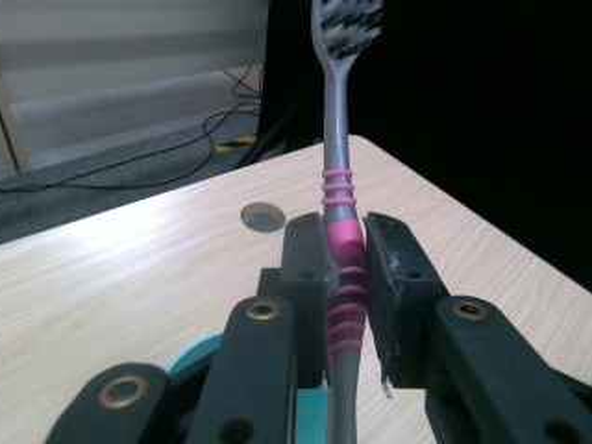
The camera sees the disc @ (263, 217) at a depth of 1.5 feet.
The nearer to the camera, of the spot at (132, 176) and the grey toothbrush @ (345, 241), is the grey toothbrush @ (345, 241).
The distance from the camera to the spot at (172, 67) is 5.2 feet.
The camera depth at the spot at (280, 95) is 4.7 feet.
Comparing the spot at (311, 291) with the spot at (245, 47), the nearer to the camera is the spot at (311, 291).
Relative to the camera, the spot at (143, 74) sits at a depth of 5.0 feet.
The z-distance from the camera to the spot at (50, 197) is 4.5 feet.
